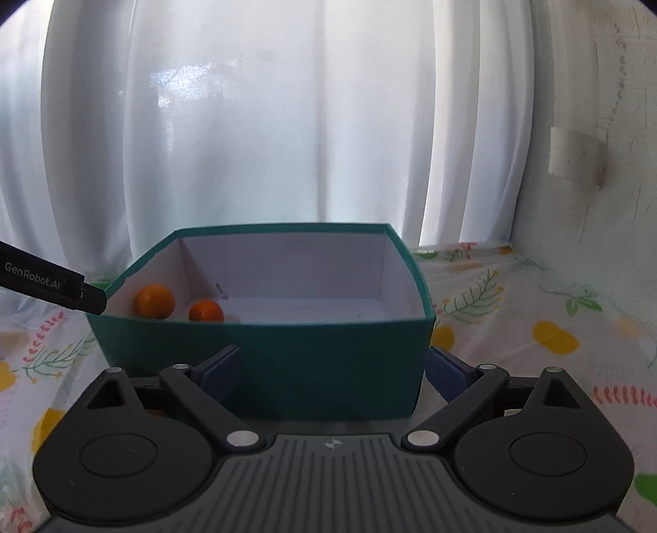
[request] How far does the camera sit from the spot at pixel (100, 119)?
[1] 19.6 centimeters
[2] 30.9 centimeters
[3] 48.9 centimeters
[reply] [2] 30.9 centimeters
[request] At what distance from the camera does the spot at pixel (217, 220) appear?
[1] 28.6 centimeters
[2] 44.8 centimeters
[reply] [2] 44.8 centimeters
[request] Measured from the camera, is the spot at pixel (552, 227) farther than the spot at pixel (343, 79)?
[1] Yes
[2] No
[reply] [1] Yes
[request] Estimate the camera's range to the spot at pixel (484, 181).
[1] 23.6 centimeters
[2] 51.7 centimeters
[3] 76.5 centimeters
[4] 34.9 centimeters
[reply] [2] 51.7 centimeters
